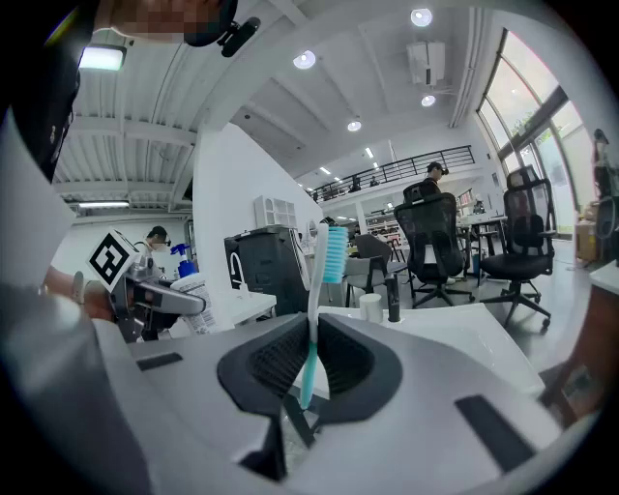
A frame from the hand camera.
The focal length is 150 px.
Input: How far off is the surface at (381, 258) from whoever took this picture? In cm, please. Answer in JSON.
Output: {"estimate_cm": 103}
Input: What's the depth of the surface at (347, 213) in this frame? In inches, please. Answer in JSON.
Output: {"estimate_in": 254}
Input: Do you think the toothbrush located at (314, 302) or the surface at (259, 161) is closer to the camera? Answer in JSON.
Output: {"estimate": "toothbrush located at (314, 302)"}
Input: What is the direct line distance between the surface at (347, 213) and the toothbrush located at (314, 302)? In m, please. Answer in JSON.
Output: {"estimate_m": 6.71}
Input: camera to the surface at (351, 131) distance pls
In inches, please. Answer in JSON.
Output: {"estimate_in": 189}
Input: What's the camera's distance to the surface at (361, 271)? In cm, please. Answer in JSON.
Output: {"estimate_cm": 104}
